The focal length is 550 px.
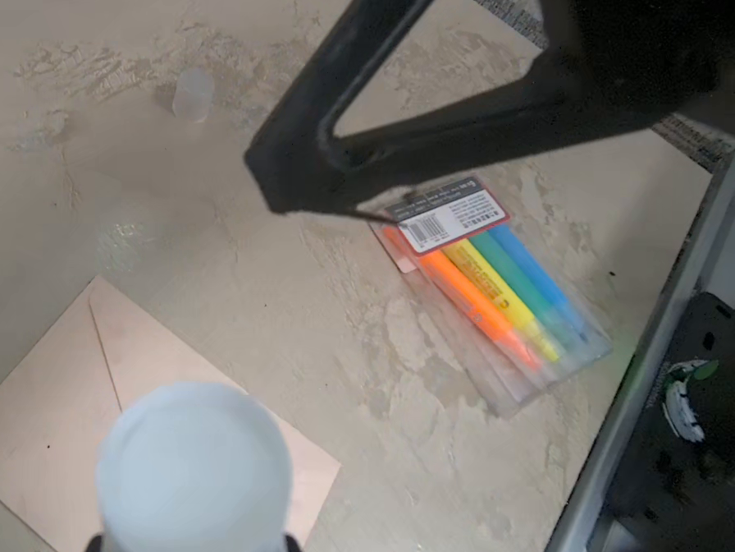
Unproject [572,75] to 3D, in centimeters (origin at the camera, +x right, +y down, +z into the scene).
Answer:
(3.6, -3.5, 11.9)

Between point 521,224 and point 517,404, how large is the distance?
0.140 metres

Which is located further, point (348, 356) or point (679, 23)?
point (348, 356)

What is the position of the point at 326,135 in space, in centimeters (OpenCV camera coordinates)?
(-0.8, -2.4, 10.2)

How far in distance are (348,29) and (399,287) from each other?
0.286m

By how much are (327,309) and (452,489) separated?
111 mm

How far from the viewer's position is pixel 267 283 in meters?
0.331

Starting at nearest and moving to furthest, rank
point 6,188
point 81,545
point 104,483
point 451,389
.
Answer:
point 104,483 → point 81,545 → point 6,188 → point 451,389

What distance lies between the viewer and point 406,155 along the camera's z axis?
0.110 m

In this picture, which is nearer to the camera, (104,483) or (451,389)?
(104,483)

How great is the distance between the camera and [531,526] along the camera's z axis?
0.338m

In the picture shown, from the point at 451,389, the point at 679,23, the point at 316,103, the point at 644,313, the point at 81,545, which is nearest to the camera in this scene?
the point at 316,103

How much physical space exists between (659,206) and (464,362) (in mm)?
261

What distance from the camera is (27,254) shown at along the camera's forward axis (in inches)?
10.54

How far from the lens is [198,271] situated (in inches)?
12.34

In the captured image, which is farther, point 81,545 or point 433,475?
point 433,475

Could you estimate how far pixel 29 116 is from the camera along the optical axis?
0.308 m

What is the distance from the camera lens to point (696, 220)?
0.558 meters

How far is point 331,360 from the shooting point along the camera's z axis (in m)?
0.328

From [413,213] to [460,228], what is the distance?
1.33 inches

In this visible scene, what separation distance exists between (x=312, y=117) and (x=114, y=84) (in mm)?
317

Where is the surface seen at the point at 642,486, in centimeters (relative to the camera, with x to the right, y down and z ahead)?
(14.4, 10.9, 37.6)

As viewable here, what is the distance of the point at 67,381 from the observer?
24.9 cm
